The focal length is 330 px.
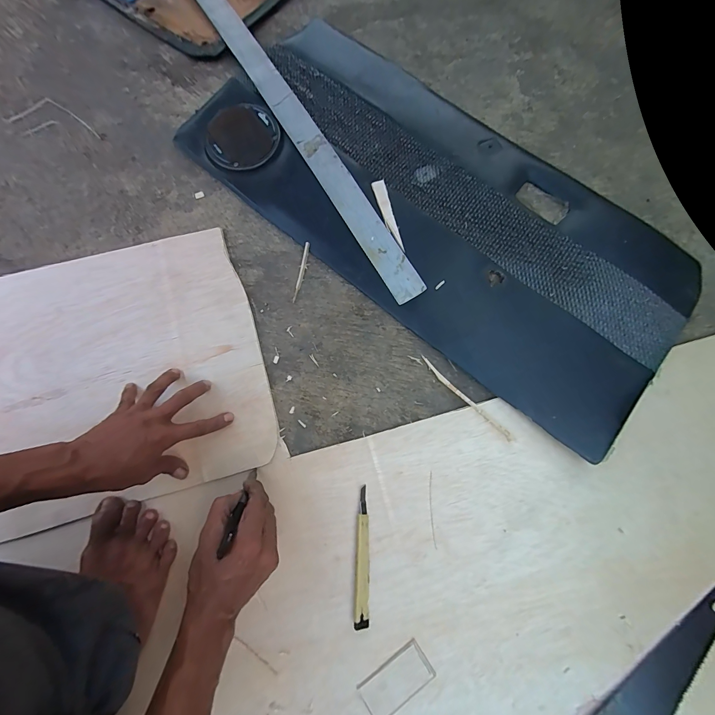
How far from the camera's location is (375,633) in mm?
423

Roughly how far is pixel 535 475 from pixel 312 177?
1.826 feet

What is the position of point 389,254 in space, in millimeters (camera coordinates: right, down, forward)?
(49, -161, 510)

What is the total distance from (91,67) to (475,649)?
1089 mm

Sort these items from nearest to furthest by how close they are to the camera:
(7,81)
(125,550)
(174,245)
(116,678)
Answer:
1. (116,678)
2. (125,550)
3. (174,245)
4. (7,81)

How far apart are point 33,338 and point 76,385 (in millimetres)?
97

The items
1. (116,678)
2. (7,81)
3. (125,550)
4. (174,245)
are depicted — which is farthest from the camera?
(7,81)

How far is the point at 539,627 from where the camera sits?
0.423m

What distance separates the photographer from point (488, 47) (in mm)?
616

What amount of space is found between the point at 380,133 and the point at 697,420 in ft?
2.138

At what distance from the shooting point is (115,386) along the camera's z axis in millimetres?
469

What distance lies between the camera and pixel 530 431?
1.535ft

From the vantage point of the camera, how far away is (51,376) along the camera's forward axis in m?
0.470

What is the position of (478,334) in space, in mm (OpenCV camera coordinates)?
(184, -35, 501)

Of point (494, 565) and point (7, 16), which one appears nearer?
point (494, 565)

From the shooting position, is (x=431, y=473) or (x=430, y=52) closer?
(x=431, y=473)

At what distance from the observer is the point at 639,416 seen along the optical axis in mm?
464

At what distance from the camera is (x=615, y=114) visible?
1.858 ft

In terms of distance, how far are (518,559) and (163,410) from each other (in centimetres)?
49.6

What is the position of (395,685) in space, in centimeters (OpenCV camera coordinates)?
(4.7, 39.7, 40.9)

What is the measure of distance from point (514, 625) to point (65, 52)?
3.873ft

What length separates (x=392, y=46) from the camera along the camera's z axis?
626mm

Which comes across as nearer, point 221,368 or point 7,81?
point 221,368
